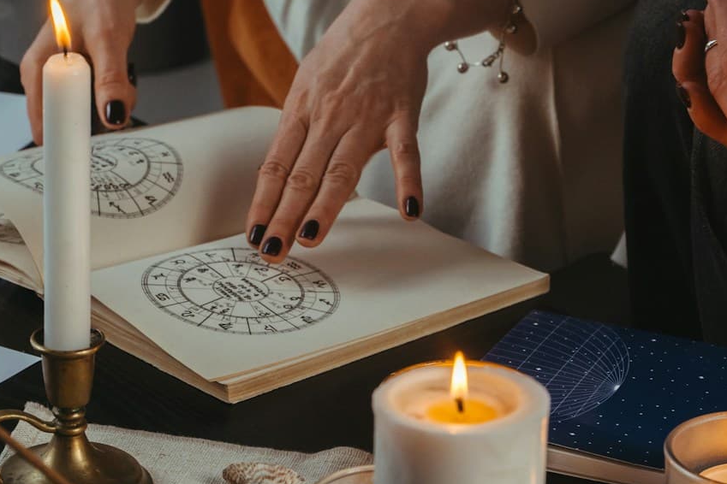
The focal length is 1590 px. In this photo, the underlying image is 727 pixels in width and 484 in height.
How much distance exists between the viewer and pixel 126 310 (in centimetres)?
98

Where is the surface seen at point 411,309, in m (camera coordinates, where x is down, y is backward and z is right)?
(0.04, -1.02, 0.03)

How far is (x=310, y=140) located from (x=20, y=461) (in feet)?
1.28

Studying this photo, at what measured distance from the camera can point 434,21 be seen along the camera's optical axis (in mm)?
1234

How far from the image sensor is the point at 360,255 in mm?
1104

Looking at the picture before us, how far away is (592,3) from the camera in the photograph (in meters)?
1.37

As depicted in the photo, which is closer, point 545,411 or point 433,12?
point 545,411

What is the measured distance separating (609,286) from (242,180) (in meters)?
0.55

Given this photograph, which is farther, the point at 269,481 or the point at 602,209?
the point at 602,209

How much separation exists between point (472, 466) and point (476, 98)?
0.99 metres

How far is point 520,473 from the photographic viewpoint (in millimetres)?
528

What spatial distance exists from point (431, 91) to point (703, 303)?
0.42 metres

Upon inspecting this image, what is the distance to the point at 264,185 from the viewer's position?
1.10m

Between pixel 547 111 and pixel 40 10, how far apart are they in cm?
191

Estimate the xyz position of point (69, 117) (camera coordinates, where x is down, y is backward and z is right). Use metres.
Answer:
(-0.05, -0.67, -0.13)

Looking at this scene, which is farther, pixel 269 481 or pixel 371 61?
pixel 371 61

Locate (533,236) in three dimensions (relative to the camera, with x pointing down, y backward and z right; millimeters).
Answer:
(-5, -1492, 158)

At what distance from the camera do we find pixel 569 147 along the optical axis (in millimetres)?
1490

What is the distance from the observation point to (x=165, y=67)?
120 inches

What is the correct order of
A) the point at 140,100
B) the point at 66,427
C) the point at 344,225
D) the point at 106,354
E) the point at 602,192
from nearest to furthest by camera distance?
the point at 66,427 < the point at 106,354 < the point at 344,225 < the point at 602,192 < the point at 140,100

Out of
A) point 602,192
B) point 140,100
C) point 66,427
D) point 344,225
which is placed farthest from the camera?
point 140,100

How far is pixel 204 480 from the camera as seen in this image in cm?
81

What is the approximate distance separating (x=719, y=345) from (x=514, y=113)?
0.48m
